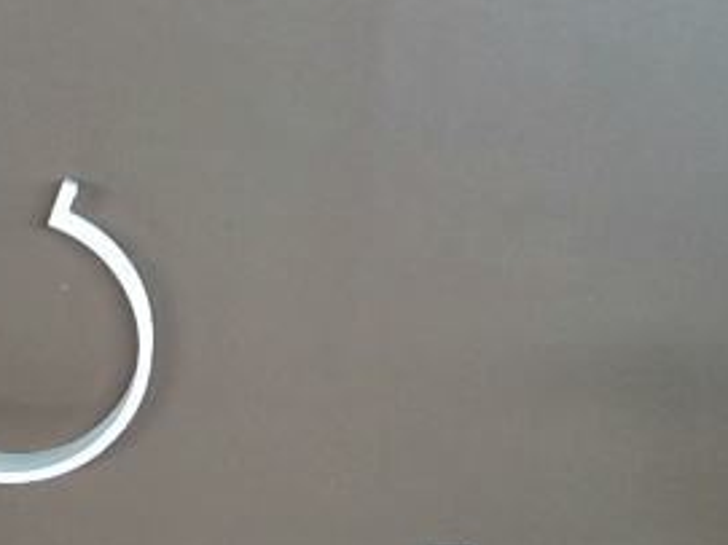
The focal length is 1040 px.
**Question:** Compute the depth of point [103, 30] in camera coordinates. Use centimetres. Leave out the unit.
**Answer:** 54.9

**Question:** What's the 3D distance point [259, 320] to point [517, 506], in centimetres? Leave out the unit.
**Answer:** 19.5

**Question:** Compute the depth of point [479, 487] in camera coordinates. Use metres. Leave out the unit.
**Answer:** 0.653

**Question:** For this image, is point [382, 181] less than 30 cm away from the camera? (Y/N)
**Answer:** N

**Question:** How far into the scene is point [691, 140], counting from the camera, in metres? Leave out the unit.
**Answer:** 0.633

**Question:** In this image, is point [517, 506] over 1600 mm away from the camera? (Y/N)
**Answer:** N

